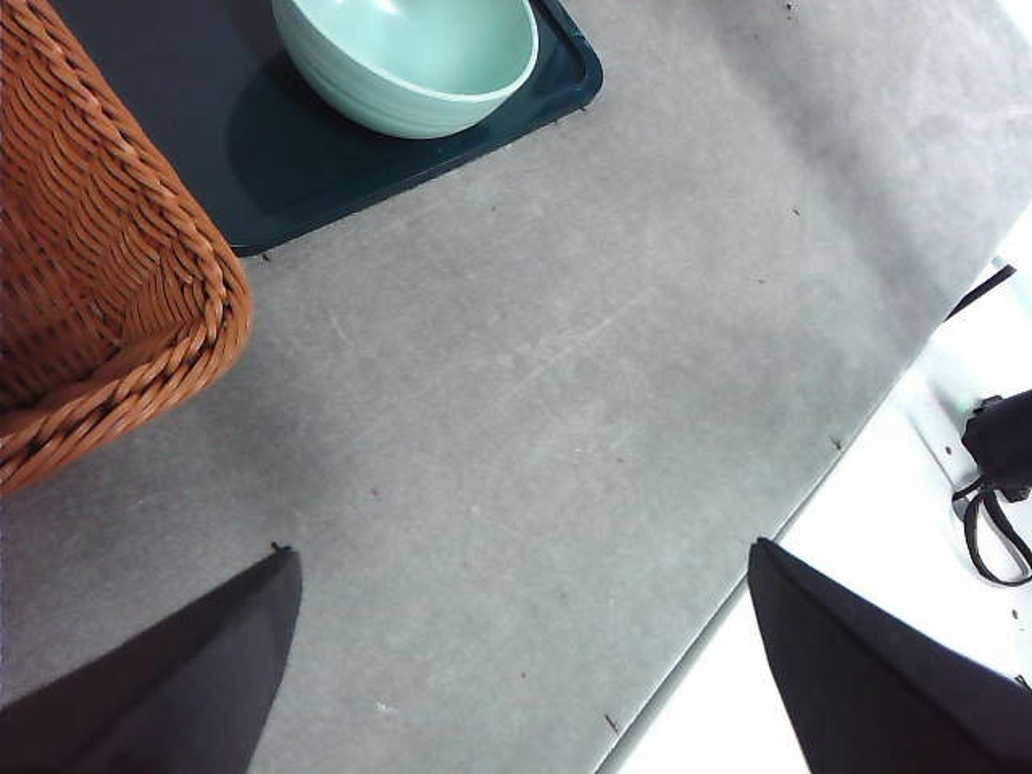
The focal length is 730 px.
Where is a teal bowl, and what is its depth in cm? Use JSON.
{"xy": [431, 44], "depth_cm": 37.9}
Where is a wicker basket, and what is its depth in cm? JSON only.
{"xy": [126, 297], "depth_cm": 25.8}
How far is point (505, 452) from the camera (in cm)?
33.4
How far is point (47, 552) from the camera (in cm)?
24.4
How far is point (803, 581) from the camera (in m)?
0.104
